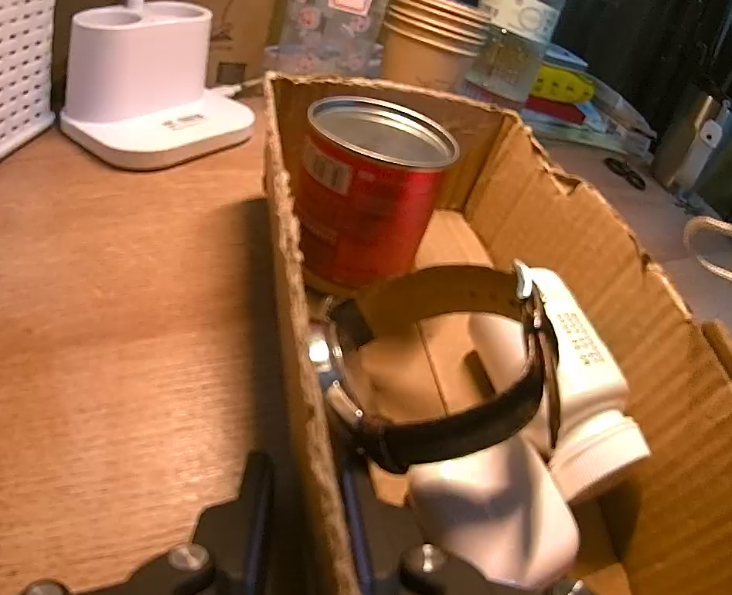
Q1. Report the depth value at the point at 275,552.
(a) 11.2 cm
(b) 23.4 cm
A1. (a) 11.2 cm

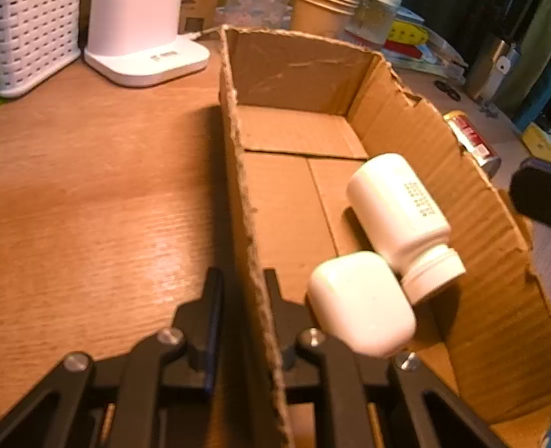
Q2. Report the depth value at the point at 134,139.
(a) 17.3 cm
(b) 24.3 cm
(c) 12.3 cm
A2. (a) 17.3 cm

